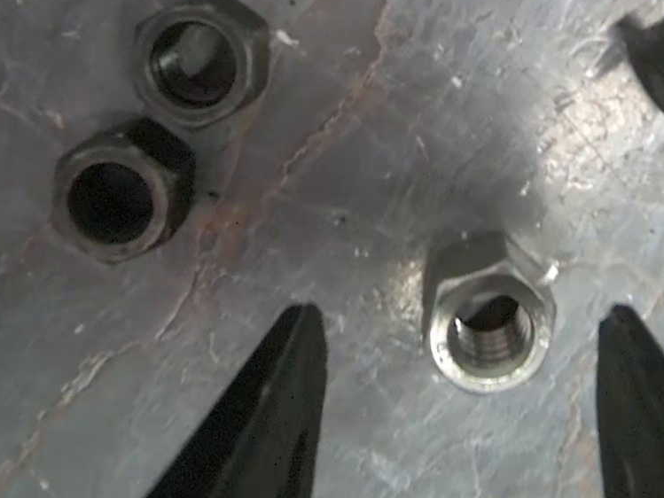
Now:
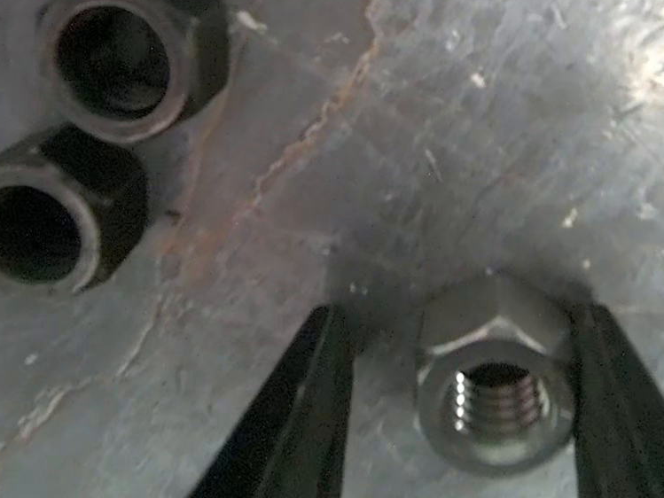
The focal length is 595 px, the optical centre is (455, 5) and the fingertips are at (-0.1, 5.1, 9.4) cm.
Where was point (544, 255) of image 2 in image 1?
[507, 219]
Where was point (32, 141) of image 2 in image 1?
[113, 130]
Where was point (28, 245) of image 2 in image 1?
[111, 210]
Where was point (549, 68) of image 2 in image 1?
[508, 72]
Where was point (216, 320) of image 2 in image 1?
[244, 285]
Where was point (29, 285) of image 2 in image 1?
[103, 248]
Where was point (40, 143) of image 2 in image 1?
[123, 130]
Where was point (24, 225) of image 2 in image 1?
[109, 195]
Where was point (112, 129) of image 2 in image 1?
[186, 116]
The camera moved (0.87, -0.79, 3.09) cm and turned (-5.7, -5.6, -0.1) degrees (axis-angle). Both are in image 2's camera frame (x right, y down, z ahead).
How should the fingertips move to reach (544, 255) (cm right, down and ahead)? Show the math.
In image 1: (507, 219)
Lens distortion: small
Corrected for the turn = (507, 219) rotated by (5.7, 5.6, 0.1) degrees = (564, 157)
Shift in y = 157 - 255 = -98 px
Pixels from centre = 157 - 5 = 152 px
Depth = (focal length * move down - pixels from centre * move ahead) / shift = (595 * (-0.79) - 152 * 3.09) / (-98) = (-470.05 - 469.68) / (-98) = -939.73 / (-98) = 9.6 cm
Right of the camera: about 1.4 cm
Down from the camera: about 3.8 cm
Offset = (right, down, depth) - fingertips = (1.4, 3.8, 9.6) - (-0.1, 5.1, 9.4) = (1.5, -1.3, 0.2) cm
Between the fingers? maybe
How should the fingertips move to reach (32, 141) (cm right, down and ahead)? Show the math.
In image 1: (113, 130)
Lens distortion: small
Corrected for the turn = (113, 130) rotated by (5.7, 5.6, 0.1) degrees = (191, 64)
Shift in x = 191 - 32 = 159 px
Pixels from centre = 191 - 455 = -264 px
Depth = (focal length * move right - pixels from centre * move ahead) / shift = (595 * 0.87 - (-264) * 3.09) / 159 = (517.65 - (-815.76)) / 159 = 1333.41 / 159 = 8.4 cm
Right of the camera = (x - centre x) * depth / focal length = (32 - 455) * 8.4 / 595 = -6.0 cm
Down from the camera = (y - centre y) * depth / focal length = (141 - 5) * 8.4 / 595 = 1.9 cm
Offset = (right, down, depth) - fingertips = (-6.0, 1.9, 8.4) - (-0.1, 5.1, 9.4) = (-5.9, -3.2, -1.0) cm
Between the fingers? no
